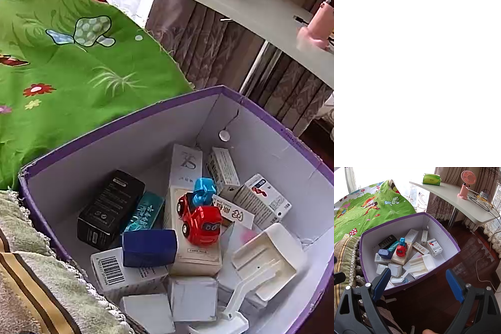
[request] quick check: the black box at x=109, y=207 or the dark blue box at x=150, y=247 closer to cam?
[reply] dark blue box
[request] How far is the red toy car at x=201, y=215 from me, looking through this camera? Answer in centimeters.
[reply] 28.5
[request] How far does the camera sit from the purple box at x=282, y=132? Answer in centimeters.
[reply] 38.9
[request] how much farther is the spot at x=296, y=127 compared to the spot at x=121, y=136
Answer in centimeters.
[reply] 114.3
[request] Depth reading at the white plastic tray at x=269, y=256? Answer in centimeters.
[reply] 32.2
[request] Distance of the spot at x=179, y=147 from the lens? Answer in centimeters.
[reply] 41.4
